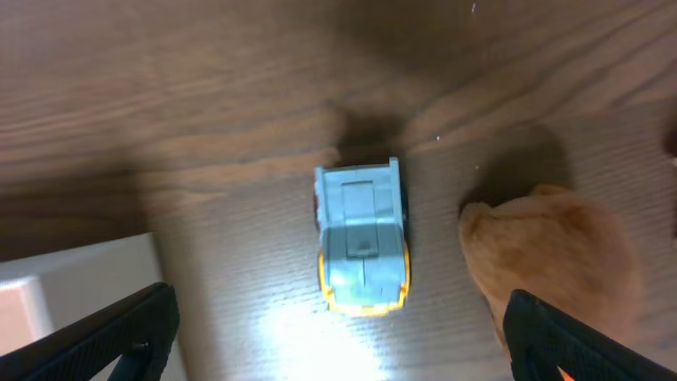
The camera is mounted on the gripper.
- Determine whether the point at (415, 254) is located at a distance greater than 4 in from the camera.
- Yes
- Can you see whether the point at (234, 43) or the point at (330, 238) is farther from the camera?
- The point at (234, 43)
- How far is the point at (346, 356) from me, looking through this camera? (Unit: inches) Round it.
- Approx. 11 in
